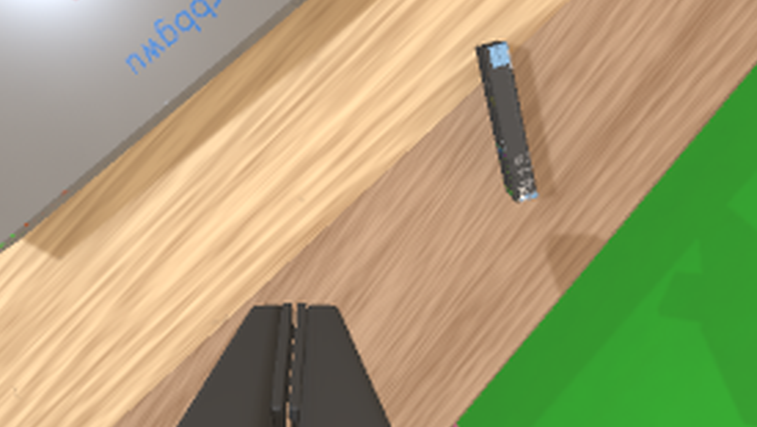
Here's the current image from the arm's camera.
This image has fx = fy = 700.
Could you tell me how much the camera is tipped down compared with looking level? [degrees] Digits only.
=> 75
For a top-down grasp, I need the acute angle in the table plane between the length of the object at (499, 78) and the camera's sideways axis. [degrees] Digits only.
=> 75
